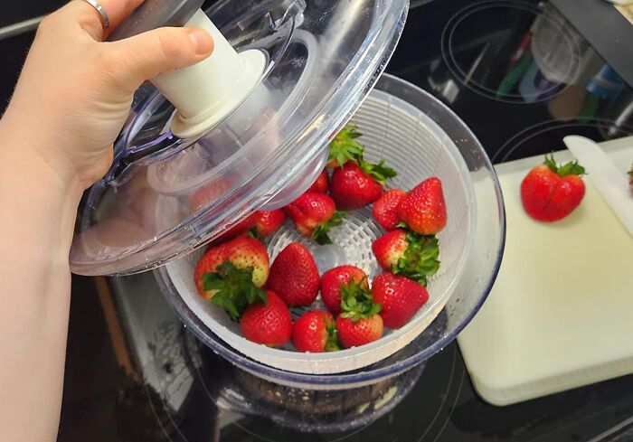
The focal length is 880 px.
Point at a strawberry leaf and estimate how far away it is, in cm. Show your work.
Pixel: (233, 289)
Edge pixels: (205, 273), (265, 303)
Size in pixels = sqrt((265 - 205)^2 + (303 - 273)^2) = 67 px
Real size ≈ 4.3 cm
Depth = focal length * real size / size in pixels = 880 * 4.3 / 67 = 56.5 cm
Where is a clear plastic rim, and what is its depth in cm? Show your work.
Pixel: (367, 370)
Edge pixels: (248, 370), (500, 193)
Size in pixels = sqrt((500 - 248)^2 + (370 - 193)^2) = 308 px
Real size ≈ 18.6 cm
Depth = focal length * real size / size in pixels = 880 * 18.6 / 308 = 53.1 cm
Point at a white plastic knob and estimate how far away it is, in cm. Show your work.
Pixel: (210, 83)
Edge pixels: (172, 131), (235, 51)
Size in pixels = sqrt((235 - 172)^2 + (131 - 51)^2) = 102 px
Real size ≈ 5.5 cm
Depth = focal length * real size / size in pixels = 880 * 5.5 / 102 = 47.5 cm
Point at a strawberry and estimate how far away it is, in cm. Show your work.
Pixel: (233, 275)
Edge pixels: (215, 304), (256, 239)
Size in pixels = sqrt((256 - 215)^2 + (304 - 239)^2) = 77 px
Real size ≈ 4.9 cm
Depth = focal length * real size / size in pixels = 880 * 4.9 / 77 = 56.0 cm
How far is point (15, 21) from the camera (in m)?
0.642
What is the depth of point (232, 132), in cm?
47.8
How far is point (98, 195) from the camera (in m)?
0.528
